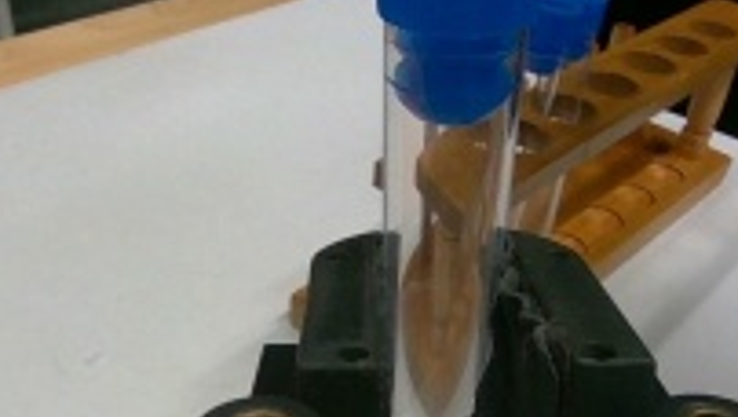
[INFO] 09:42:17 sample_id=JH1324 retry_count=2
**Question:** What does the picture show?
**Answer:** A dark gripper holds a clear, capped tube in front of a wooden rack on a white surface.

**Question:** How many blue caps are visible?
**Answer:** There are two blue caps.

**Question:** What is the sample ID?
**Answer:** The sample ID is JH1324.

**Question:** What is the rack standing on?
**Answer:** The rack is on a white surface.

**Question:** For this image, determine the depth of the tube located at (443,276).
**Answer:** around 7.7 centimeters

